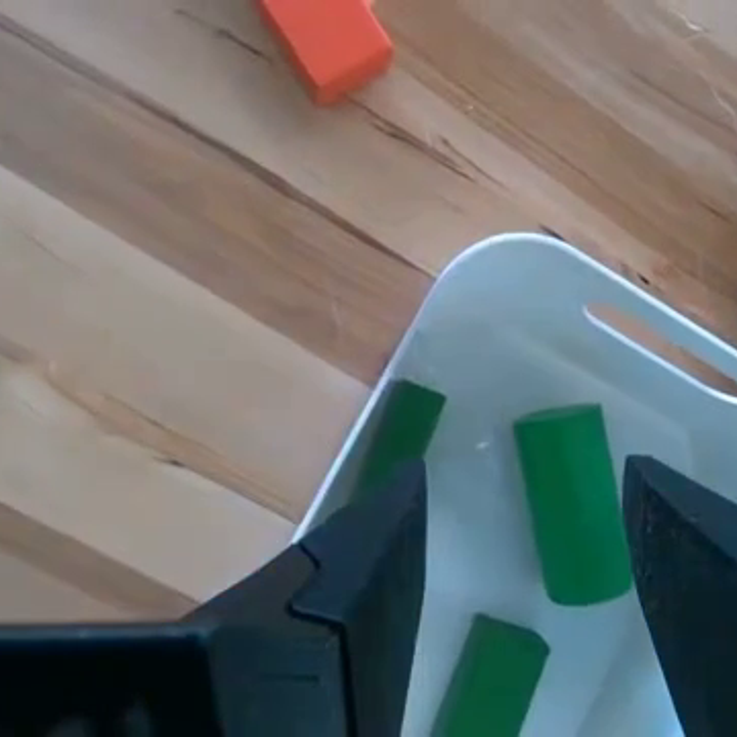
(1) Looking at this frame, how far are the fingertips from the green bar @ (504, 654)? Answer in a sentence.
Solution: The separation between the fingertips and the green bar @ (504, 654) measures 5 in.
(2) In a straight line, how far is the red-orange bar block @ (330, 33) from the fingertips? Answer in a sentence.
Solution: The red-orange bar block @ (330, 33) lies roughly 7 in from the fingertips.
